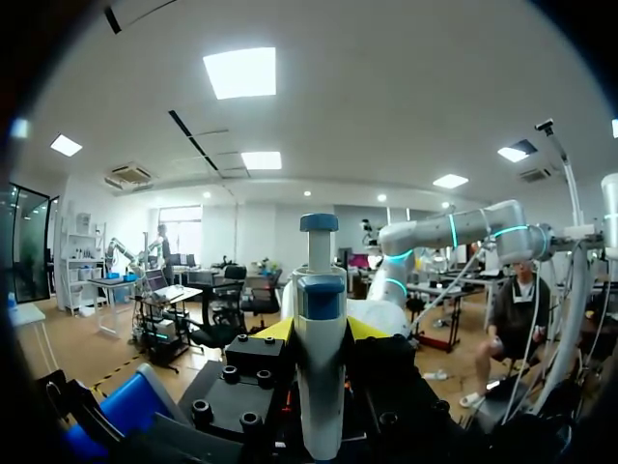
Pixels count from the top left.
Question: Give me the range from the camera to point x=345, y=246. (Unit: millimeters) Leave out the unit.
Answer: 5583

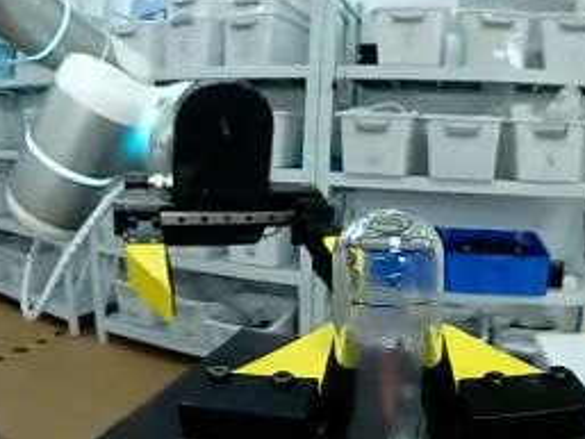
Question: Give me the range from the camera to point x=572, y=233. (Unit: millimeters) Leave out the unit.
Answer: 2021

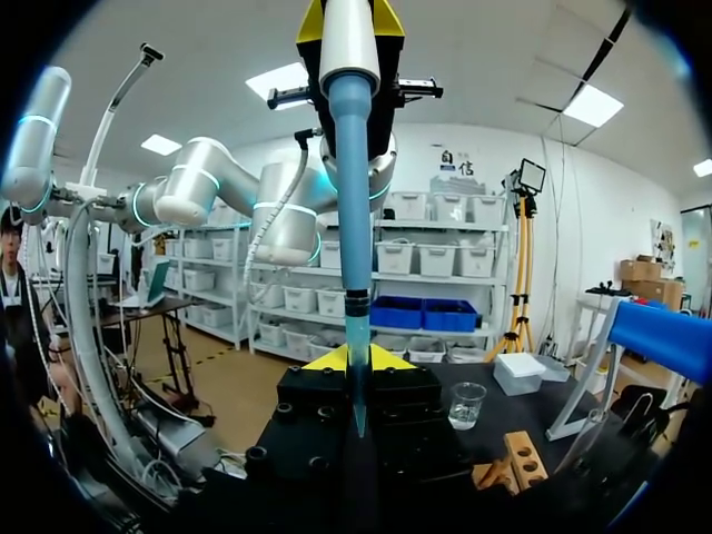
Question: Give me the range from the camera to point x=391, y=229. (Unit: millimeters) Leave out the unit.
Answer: 2238

